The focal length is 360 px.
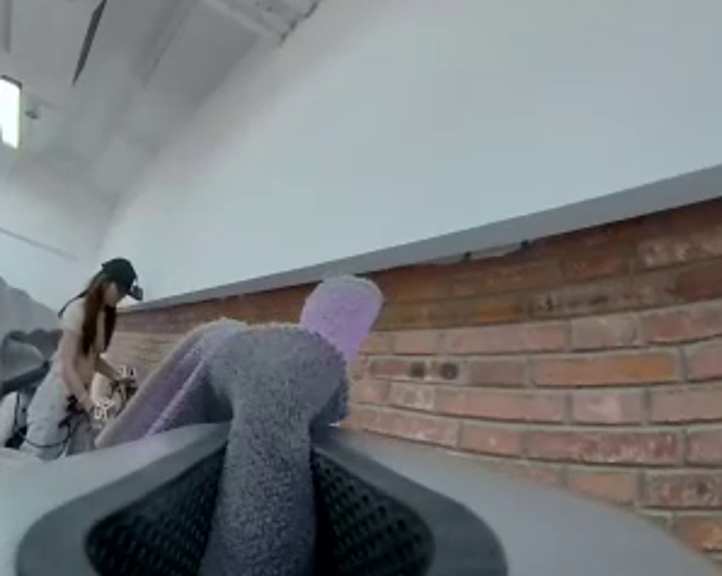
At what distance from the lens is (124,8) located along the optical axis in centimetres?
164.9

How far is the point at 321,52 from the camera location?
1.281m

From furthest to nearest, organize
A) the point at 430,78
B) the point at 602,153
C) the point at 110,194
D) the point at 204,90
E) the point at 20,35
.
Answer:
the point at 110,194
the point at 204,90
the point at 20,35
the point at 430,78
the point at 602,153

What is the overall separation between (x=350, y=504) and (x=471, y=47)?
942mm

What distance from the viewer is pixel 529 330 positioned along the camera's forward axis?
2.184 feet

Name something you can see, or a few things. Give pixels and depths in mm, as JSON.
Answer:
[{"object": "cloth", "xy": [277, 371], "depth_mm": 98}]

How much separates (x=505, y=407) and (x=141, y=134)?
3593 mm

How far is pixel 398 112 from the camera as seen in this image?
0.869 meters

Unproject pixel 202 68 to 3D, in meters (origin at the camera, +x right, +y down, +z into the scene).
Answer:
(-1.079, -1.580, 2.162)

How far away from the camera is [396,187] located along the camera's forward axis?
80.3 cm

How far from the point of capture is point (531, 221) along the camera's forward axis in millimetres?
606

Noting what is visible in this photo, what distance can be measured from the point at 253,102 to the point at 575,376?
1.722 meters

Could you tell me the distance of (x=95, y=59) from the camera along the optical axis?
2002 millimetres

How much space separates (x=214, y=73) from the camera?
7.240 feet

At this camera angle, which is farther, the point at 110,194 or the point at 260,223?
the point at 110,194

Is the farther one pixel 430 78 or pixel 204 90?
pixel 204 90

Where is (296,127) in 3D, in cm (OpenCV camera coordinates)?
(-21.4, -57.8, 121.8)

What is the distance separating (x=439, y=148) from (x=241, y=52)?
79.75 inches
